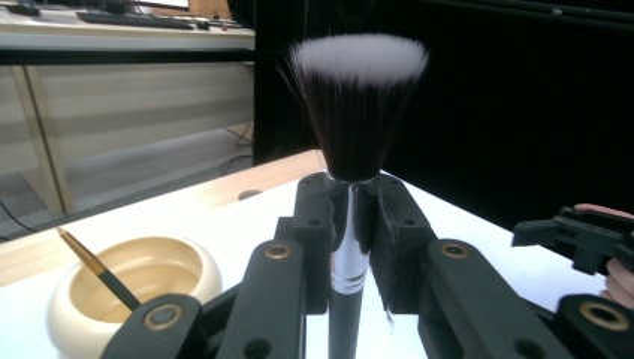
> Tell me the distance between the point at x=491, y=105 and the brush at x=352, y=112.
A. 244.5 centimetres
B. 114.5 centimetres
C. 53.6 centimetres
B.
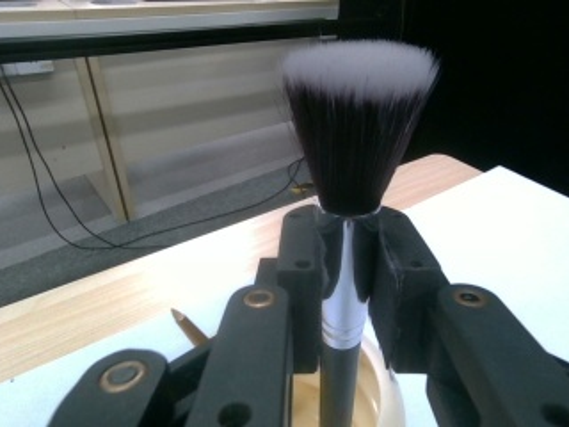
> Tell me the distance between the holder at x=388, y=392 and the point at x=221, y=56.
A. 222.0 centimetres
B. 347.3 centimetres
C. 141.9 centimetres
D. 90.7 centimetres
C.
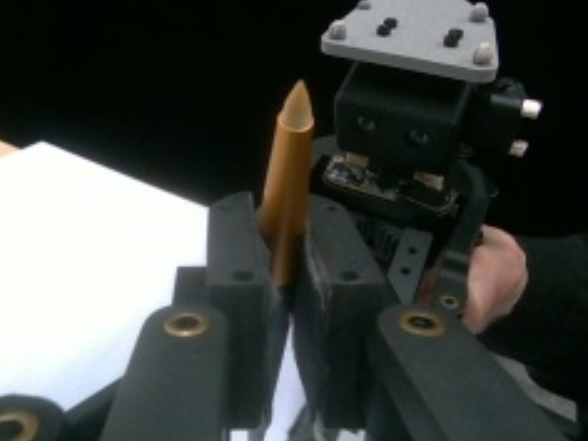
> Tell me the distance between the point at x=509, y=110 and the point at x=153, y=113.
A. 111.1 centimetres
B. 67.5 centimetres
A.
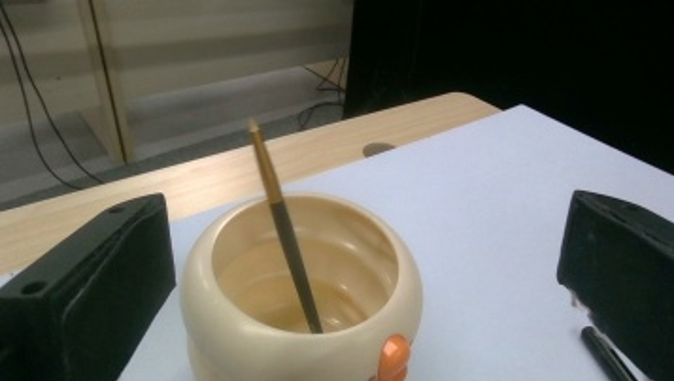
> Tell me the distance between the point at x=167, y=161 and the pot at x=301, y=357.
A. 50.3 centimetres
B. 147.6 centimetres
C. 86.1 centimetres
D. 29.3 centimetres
B.
